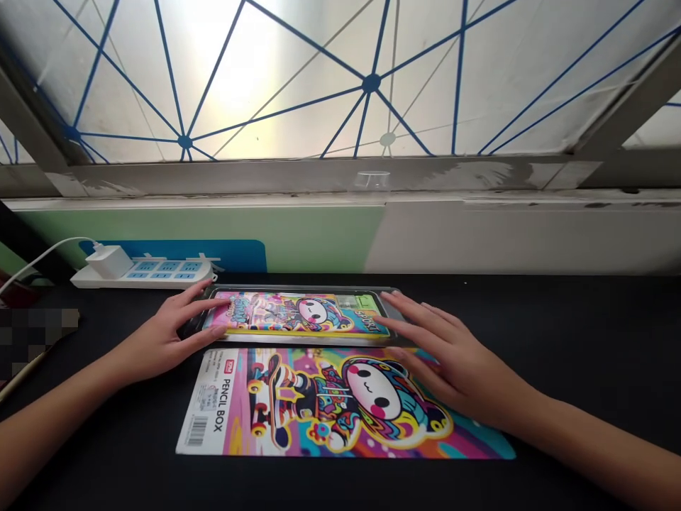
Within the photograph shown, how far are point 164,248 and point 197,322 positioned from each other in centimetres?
21.2

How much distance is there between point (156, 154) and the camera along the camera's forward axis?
0.929 ft

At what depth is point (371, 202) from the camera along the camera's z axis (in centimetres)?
36.0

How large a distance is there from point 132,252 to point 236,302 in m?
0.259

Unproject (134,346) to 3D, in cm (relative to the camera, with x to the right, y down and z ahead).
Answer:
(-20.9, 12.9, 18.4)

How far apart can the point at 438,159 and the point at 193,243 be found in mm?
438

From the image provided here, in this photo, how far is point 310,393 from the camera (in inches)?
9.34

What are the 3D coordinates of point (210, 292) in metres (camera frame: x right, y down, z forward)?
(-0.187, 0.073, 0.291)

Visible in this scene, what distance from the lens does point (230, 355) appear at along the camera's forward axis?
24.8 centimetres

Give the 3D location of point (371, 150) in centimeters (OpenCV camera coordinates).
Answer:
(4.3, -21.2, 37.0)

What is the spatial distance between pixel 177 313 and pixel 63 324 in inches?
8.50

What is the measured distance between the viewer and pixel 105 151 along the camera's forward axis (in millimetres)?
257

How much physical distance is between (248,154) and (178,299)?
0.998 ft

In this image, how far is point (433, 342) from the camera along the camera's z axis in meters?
0.246

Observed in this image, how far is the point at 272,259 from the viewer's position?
1.301ft

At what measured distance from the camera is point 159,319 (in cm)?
21.3

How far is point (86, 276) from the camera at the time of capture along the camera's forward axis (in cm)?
27.1
